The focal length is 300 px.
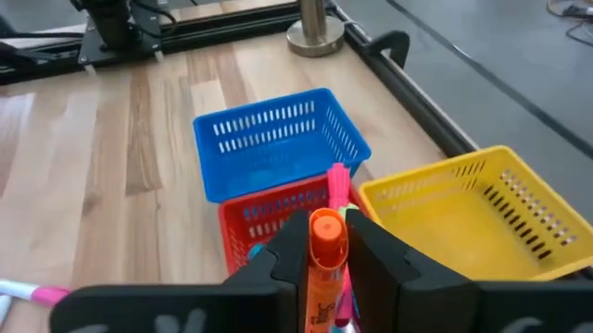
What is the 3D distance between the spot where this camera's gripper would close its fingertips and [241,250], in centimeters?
16.6

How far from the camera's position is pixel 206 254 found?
0.279 meters

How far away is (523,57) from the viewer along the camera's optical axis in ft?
6.541

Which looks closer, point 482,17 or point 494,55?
point 494,55

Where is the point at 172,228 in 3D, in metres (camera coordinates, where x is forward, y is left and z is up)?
(0.297, 0.124, -0.061)

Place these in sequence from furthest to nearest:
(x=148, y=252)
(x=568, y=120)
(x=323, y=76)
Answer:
(x=568, y=120), (x=323, y=76), (x=148, y=252)

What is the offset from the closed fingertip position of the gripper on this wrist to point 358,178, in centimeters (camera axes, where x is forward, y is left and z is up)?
(22.1, -5.6, 0.7)

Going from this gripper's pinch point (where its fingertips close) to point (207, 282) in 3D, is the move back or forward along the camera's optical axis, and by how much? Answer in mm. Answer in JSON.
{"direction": "forward", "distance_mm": 153}

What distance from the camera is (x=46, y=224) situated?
0.303 meters

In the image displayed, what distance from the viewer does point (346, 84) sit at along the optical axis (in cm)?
44.0

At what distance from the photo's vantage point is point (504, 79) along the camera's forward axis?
72.91 inches

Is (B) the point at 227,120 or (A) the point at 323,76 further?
(A) the point at 323,76

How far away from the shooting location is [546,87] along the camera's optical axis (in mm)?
1787

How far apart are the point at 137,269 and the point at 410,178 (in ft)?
0.850

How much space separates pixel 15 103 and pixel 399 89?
1.812ft

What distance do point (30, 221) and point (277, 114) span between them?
0.920ft

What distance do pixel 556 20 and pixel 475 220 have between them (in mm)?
2969

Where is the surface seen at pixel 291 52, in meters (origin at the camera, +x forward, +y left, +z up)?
(0.501, 0.010, 0.193)

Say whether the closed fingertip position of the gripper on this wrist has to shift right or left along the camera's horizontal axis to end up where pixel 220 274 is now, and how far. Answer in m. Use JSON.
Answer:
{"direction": "left", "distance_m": 0.080}

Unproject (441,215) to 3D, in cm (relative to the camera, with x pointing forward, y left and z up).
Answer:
(29.2, -14.1, -4.7)

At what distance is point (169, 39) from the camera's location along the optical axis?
0.506 metres

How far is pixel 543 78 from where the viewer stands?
1.848m

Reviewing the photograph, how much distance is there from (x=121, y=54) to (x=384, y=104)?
41.3 centimetres

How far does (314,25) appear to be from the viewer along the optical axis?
47.1 centimetres

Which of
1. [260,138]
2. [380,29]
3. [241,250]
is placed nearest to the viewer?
[241,250]

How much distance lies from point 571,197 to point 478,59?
1105mm
